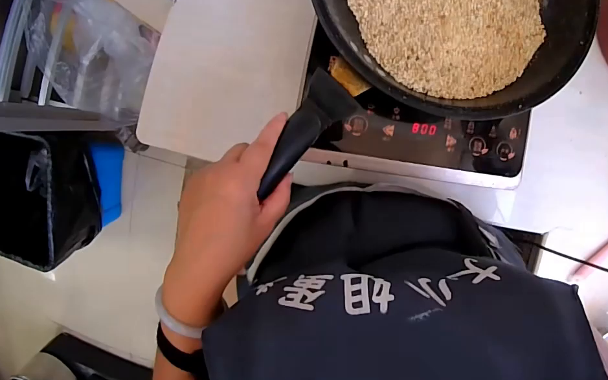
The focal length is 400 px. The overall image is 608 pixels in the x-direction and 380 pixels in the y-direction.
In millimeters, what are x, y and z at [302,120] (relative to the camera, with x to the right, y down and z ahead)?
(-2, -58, 336)

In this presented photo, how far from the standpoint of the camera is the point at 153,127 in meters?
0.50

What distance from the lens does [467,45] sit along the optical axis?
0.38 m

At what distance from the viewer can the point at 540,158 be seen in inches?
20.42

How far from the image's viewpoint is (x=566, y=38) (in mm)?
351

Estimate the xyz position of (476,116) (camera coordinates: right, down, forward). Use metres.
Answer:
(0.162, -0.070, 0.346)

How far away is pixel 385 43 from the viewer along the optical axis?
0.40 metres

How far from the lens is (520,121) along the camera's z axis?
43.8 cm

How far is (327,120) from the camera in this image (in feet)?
1.12

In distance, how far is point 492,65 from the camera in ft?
1.24

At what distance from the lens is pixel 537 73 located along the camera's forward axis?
14.38 inches
